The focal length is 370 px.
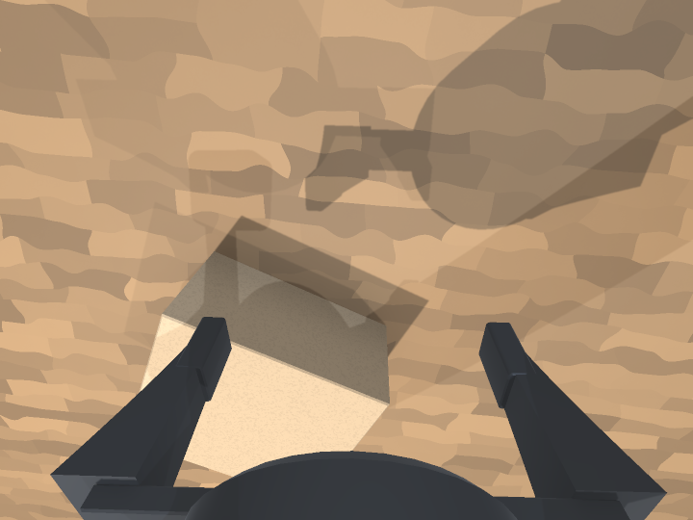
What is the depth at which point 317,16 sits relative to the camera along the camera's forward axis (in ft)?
0.519

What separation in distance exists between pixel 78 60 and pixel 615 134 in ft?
0.828

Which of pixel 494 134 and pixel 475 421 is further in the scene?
pixel 475 421

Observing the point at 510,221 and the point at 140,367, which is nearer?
the point at 510,221

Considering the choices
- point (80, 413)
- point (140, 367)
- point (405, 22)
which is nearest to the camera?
point (405, 22)

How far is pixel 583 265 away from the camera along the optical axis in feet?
0.673

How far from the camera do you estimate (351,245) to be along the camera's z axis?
8.21 inches

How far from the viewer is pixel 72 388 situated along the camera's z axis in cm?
28.1

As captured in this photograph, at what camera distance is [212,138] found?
0.185 m

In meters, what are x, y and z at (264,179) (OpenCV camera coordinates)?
(-0.043, -0.042, 0.194)

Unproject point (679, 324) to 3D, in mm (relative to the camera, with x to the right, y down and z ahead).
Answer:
(197, 38, 219)

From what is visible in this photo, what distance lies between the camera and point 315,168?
7.44 inches

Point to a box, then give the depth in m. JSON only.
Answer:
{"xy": [275, 368], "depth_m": 0.172}

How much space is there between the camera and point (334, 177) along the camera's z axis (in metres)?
0.191

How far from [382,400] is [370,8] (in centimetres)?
17.5

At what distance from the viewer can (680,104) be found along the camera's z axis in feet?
0.541

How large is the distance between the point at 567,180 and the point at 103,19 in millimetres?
228

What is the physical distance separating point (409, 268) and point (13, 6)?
0.223 m
